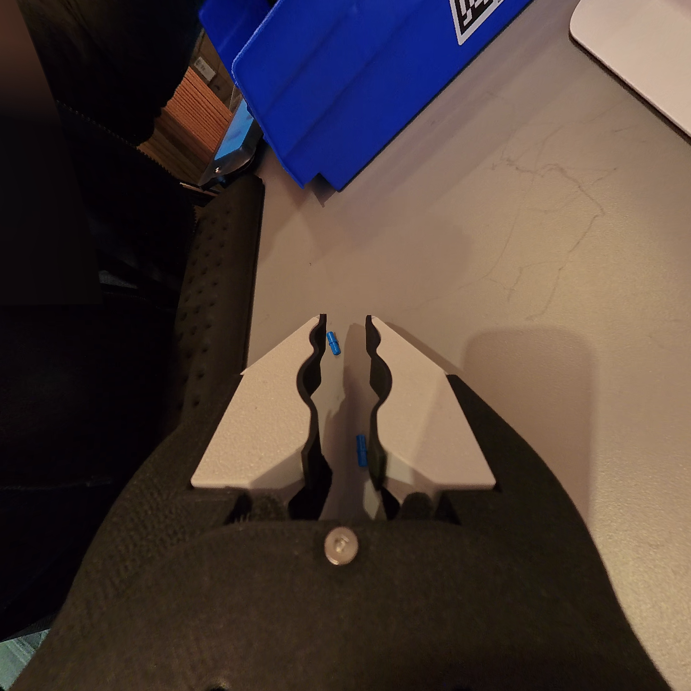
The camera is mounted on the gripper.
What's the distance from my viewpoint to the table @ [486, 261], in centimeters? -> 15.2 cm
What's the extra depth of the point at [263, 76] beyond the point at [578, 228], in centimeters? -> 3.0 cm
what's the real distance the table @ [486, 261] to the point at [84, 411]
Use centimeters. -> 28.0 cm
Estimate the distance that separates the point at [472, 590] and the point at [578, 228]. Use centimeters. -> 15.3 cm
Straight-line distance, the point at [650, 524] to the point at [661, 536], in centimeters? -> 0.4 cm
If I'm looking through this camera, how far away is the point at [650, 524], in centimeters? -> 9.4 cm
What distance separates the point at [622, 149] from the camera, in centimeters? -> 13.2 cm
